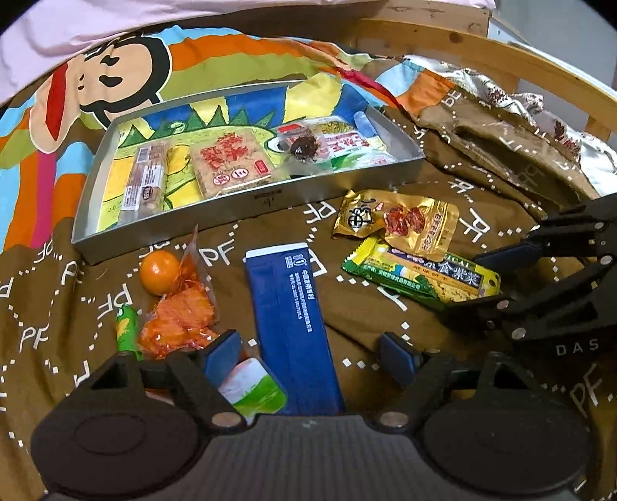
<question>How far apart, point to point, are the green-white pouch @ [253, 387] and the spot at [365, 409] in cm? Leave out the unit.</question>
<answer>6.1</answer>
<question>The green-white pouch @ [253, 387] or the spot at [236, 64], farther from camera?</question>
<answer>spot at [236, 64]</answer>
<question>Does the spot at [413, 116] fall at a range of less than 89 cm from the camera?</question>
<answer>yes</answer>
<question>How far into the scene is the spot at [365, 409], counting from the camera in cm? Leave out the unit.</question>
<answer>13.6</answer>
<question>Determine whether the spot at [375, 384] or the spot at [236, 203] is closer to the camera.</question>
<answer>spot at [375, 384]</answer>
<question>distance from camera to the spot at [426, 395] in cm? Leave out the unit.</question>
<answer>6.8</answer>
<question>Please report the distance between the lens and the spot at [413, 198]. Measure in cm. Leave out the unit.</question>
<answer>23.0</answer>
